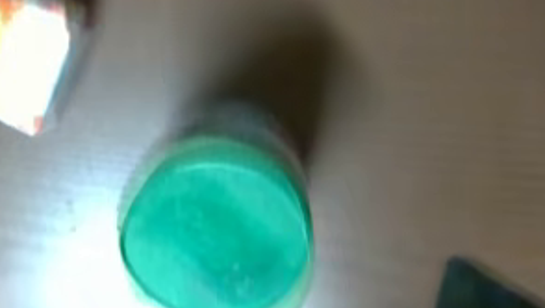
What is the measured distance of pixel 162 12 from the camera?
26.8 cm

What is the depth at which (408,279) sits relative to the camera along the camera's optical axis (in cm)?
29.1

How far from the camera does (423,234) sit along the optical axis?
0.287 metres

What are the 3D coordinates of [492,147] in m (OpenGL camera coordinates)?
(0.092, 0.004, -0.279)

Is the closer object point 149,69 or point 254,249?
point 254,249

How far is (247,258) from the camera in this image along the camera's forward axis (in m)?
0.191

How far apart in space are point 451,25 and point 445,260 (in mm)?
103

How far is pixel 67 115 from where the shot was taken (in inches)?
10.97

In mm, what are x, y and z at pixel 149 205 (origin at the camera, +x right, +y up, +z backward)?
(-39, -16, -187)

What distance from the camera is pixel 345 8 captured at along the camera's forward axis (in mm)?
268

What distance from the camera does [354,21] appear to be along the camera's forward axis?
269mm

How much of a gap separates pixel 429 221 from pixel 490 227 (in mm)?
25

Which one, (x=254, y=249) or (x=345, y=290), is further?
(x=345, y=290)

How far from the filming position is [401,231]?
0.287 meters

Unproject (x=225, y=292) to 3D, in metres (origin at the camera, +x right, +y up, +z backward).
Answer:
(-0.015, -0.042, -0.192)

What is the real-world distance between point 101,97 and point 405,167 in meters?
0.141

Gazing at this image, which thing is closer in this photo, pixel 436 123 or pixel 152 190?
pixel 152 190

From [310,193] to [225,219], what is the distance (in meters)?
0.101

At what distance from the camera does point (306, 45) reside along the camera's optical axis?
27.1cm

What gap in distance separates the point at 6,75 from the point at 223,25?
99mm
